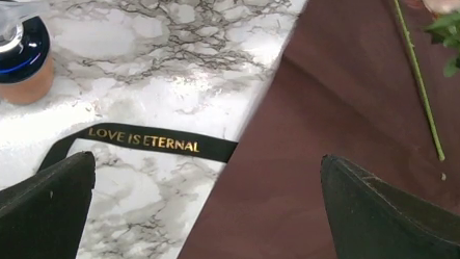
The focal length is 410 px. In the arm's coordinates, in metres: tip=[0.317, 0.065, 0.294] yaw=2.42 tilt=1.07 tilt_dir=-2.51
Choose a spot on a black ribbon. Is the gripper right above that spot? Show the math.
Black ribbon: pixel (119, 134)
Spot straight below the gripper: (117, 169)
Gap right in the image ≈ 0.001 m
Gap up in the image ≈ 0.034 m
Image right, in the arm's axes = (cos(yaw), sin(yaw)) = (cos(2.42), sin(2.42)) = (-0.751, 0.661)
Image up, in the arm's axes = (-sin(yaw), cos(yaw)) = (-0.661, -0.751)
Move = gap right × image right + gap up × image up = 0.001 × (-0.751, 0.661) + 0.034 × (-0.661, -0.751) = (-0.023, -0.025) m
Target = tip + move = (0.317, 0.065) + (-0.023, -0.025) = (0.294, 0.040) m
Length of the move = √((-0.023)² + (-0.025)²) = 0.034 m
Lined up (within 0.02 m)? 0.034 ≥ 0.02, so no
